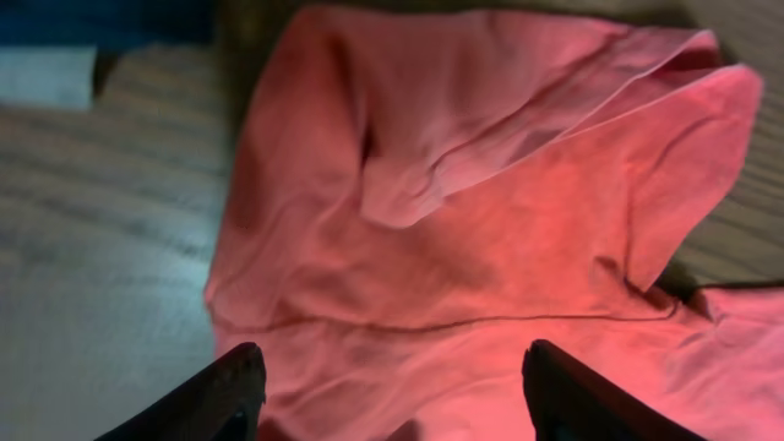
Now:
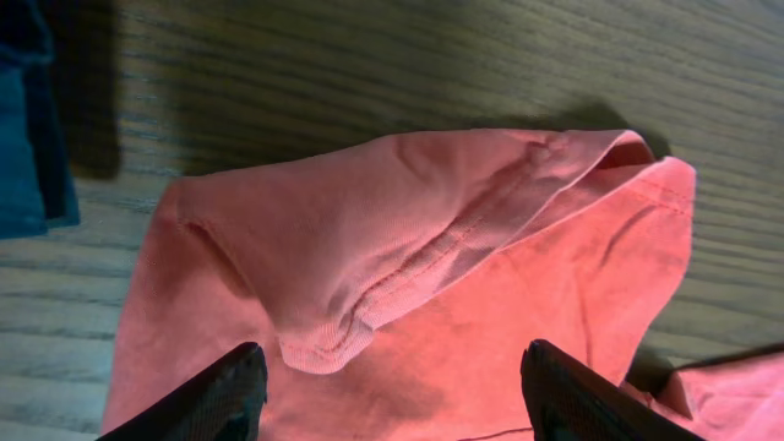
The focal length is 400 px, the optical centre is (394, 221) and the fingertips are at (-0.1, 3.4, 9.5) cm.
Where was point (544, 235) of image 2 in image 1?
[607, 130]
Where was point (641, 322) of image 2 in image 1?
[681, 229]
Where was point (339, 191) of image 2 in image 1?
[437, 51]
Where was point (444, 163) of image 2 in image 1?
[527, 44]
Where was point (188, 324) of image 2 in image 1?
[293, 156]
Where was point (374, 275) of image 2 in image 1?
[453, 140]
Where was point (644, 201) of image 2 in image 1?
[706, 111]
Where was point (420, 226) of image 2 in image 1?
[500, 100]
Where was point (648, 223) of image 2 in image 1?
[705, 133]
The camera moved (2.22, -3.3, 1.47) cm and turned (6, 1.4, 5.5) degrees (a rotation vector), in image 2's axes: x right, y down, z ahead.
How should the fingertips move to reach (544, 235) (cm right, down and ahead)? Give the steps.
Match in image 1: (607, 130)
Lens distortion: small
Corrected for the turn = (607, 130) rotated by (-6, -1.4, -5.5) degrees = (583, 155)
Parallax in y = 155 - 235 = -80 px
Pixels from centre = 155 - 221 = -66 px
Depth = (focal length × move down - pixels from centre × move ahead) / parallax = (400 × (-3.3) - (-66) × 1.47) / (-80) = (-1320 - (-97.02)) / (-80) = -1222.98 / (-80) = 15.3 cm
Right of the camera = (x - centre x) × depth / focal length = (544 - 394) × 15.3 / 400 = 5.7 cm
Down from the camera = (y - centre y) × depth / focal length = (235 - 221) × 15.3 / 400 = 0.5 cm
From the fingertips = (right, down, depth) - fingertips = (5.7, 0.5, 15.3) - (-0.1, 3.4, 9.5) = (5.8, -2.9, 5.8) cm
Between the fingers? no
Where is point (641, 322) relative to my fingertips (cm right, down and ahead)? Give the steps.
Match in image 1: (681, 229)
Lens distortion: small
Corrected for the turn = (681, 229) rotated by (-6, -1.4, -5.5) degrees = (669, 244)
Parallax in y = 244 - 322 = -78 px
Pixels from centre = 244 - 221 = 23 px
Depth = (focal length × move down - pixels from centre × move ahead) / parallax = (400 × (-3.3) - 23 × 1.47) / (-78) = (-1320 - 33.81) / (-78) = -1353.81 / (-78) = 17.4 cm
Right of the camera ≈ 10.9 cm
Down from the camera ≈ 4.5 cm
From the fingertips = (right, down, depth) - fingertips = (10.9, 4.5, 17.4) - (-0.1, 3.4, 9.5) = (11.0, 1.1, 7.9) cm
Between the fingers? no
